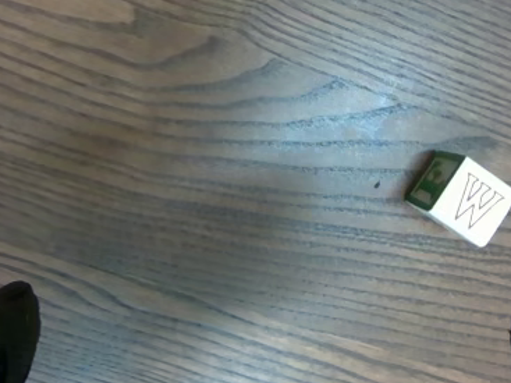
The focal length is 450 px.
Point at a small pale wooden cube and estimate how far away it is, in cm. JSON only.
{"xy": [460, 195], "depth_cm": 19.5}
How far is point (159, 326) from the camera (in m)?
0.217
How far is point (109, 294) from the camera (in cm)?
21.3
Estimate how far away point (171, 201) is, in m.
0.214
